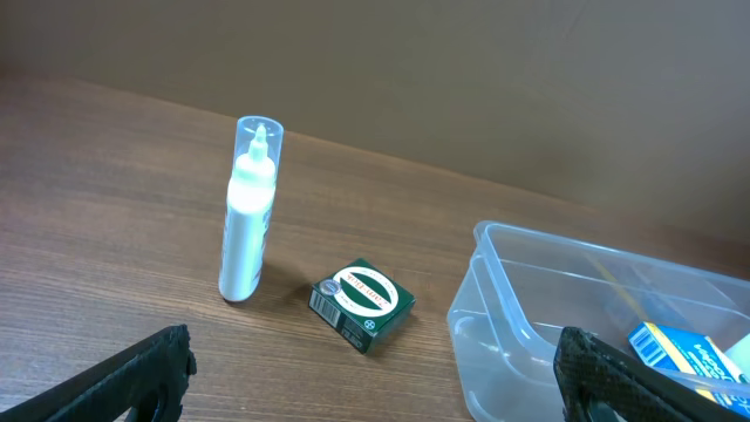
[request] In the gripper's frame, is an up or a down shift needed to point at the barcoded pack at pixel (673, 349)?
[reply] down
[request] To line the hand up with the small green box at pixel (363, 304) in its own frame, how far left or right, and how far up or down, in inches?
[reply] left 0.4, down 4.9
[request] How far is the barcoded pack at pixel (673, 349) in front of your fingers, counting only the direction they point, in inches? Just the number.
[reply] 7.1
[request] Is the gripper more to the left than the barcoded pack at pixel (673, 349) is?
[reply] Yep
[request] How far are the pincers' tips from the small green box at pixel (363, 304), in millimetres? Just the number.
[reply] 207
